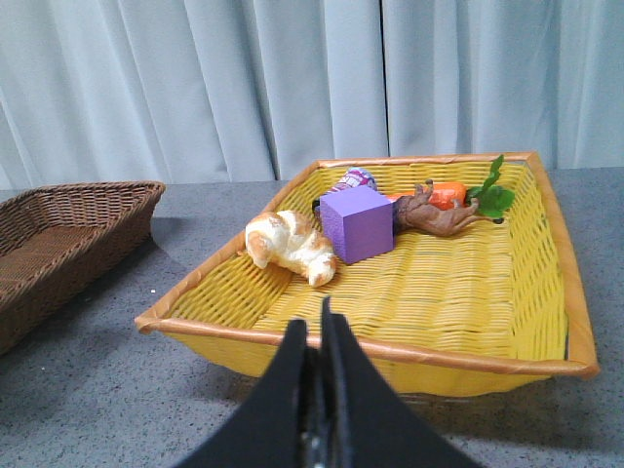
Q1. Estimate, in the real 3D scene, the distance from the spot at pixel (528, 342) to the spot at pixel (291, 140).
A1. 20.8 inches

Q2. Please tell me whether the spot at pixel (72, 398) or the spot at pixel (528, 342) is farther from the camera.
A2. the spot at pixel (72, 398)

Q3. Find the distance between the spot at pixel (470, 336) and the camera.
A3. 14.8 inches

